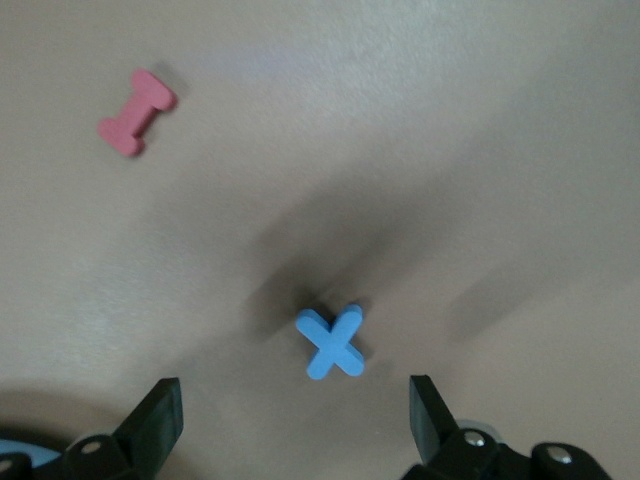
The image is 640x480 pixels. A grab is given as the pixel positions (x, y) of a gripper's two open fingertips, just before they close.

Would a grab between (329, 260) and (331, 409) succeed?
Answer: Yes

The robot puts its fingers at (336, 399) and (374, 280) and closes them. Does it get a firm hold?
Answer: Yes

